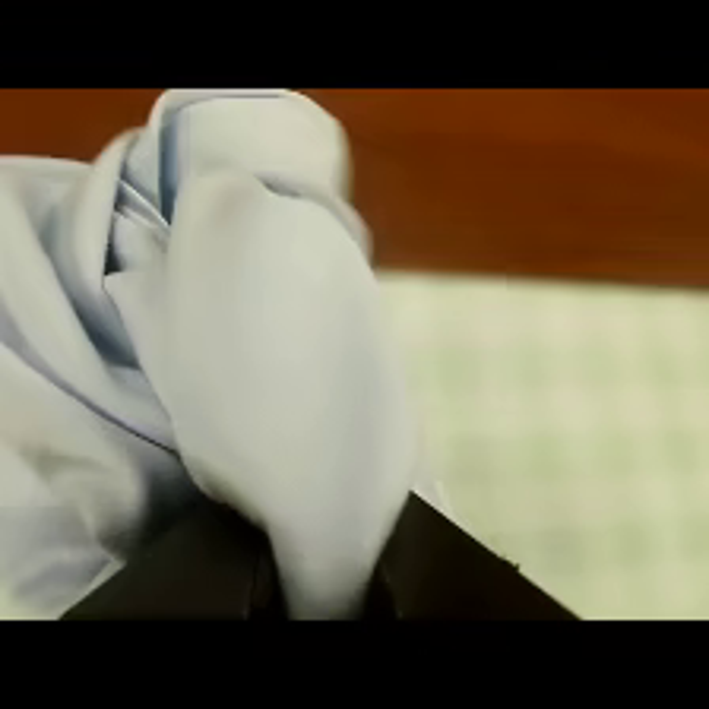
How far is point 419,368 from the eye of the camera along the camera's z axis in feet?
1.613
